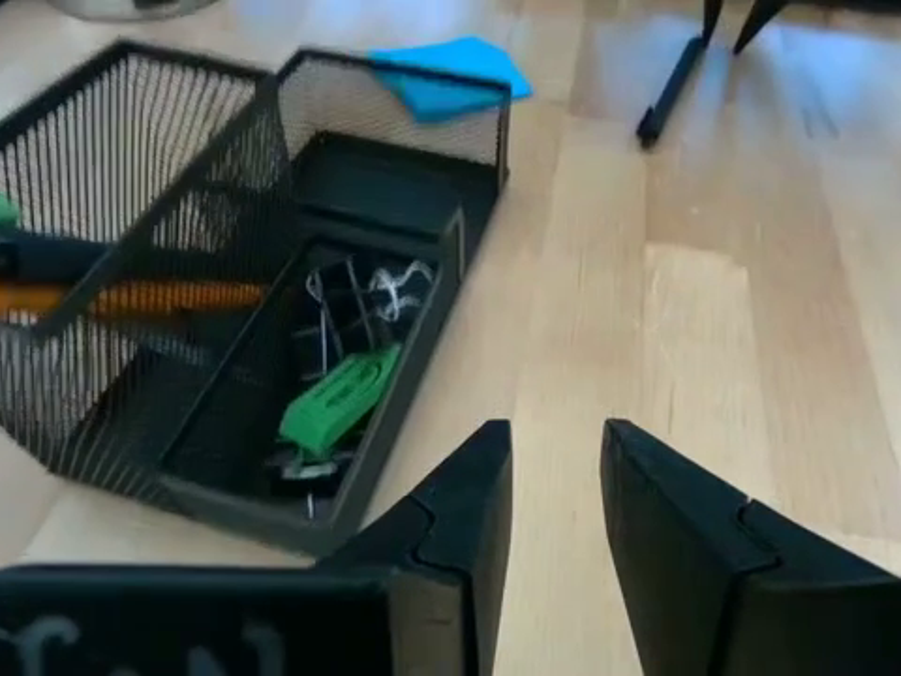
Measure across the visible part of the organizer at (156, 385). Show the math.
Real span ≈ 13.7 cm
Opposite edges: (107, 489), (264, 73)
Span in the image = √((264 − 107)² + (489 − 73)²) = 445 px
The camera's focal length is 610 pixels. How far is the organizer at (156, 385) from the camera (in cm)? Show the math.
Depth = focal length × real span / span in the image = 610 × 13.7 / 445 = 18.8 cm
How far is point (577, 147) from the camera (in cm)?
33.2
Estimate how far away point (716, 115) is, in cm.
36.1
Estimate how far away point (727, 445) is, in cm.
22.0
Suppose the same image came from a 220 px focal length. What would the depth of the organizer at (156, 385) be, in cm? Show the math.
Depth = focal length × real span / span in the image = 220 × 13.7 / 445 = 6.8 cm
